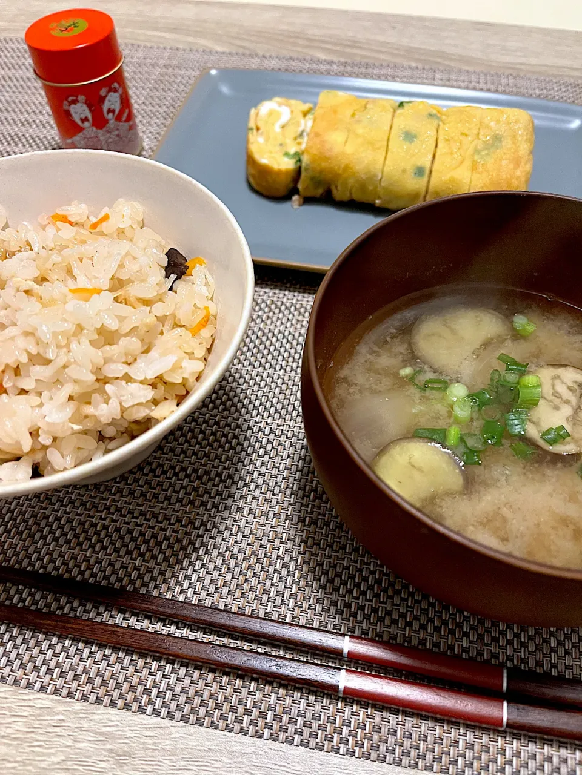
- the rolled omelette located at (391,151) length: 0.123 m.
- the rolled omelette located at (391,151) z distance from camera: 0.353 m.
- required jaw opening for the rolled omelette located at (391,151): 0.047 m.
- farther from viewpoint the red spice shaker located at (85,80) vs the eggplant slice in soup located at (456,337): The red spice shaker.
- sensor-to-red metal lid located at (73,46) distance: 0.331 m.
